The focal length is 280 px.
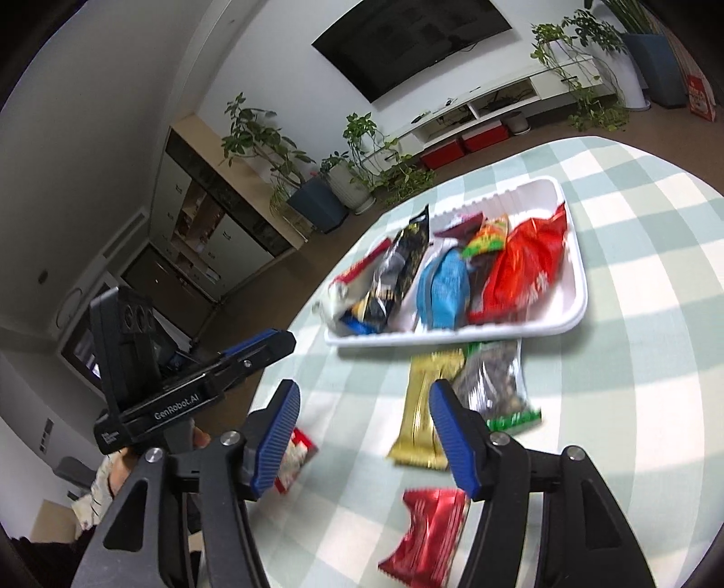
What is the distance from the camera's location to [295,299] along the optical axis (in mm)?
2119

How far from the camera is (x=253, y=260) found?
11.344ft

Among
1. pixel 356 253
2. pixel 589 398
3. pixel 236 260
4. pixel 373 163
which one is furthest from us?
pixel 236 260

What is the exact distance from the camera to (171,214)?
3.24 metres

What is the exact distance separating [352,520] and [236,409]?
1.84m

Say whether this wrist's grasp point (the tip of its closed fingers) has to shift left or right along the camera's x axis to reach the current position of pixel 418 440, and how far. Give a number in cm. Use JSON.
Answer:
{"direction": "right", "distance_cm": 3.6}

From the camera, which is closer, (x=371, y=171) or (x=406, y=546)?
(x=406, y=546)

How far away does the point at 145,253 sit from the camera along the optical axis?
3881 millimetres

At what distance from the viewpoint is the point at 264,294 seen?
9.305 ft

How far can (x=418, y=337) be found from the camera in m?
0.21

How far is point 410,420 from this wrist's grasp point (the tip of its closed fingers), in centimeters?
7.4

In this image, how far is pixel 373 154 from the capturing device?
6.158 ft

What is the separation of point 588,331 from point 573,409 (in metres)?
0.06

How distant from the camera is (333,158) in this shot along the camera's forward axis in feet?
6.72

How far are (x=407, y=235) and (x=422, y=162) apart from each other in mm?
2013

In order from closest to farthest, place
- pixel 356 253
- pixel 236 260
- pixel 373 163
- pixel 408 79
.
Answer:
pixel 356 253
pixel 408 79
pixel 373 163
pixel 236 260

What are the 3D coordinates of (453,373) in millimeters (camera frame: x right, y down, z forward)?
(65, 44, 189)

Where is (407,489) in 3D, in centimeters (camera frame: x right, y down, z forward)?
(3.2, 12.5, 16.5)

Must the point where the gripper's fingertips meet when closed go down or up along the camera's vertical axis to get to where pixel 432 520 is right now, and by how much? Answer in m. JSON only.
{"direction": "down", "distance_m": 0.090}

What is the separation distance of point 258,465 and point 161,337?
3598 mm

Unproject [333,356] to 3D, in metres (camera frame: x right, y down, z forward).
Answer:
(-0.036, 0.054, 0.337)

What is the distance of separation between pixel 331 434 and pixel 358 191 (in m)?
2.26

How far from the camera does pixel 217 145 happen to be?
2284mm

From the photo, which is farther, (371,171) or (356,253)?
(371,171)

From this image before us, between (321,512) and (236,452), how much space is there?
184 millimetres

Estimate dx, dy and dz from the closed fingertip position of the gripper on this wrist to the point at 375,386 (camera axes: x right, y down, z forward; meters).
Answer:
(0.011, 0.034, 0.127)

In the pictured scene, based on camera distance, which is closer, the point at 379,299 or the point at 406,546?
the point at 406,546
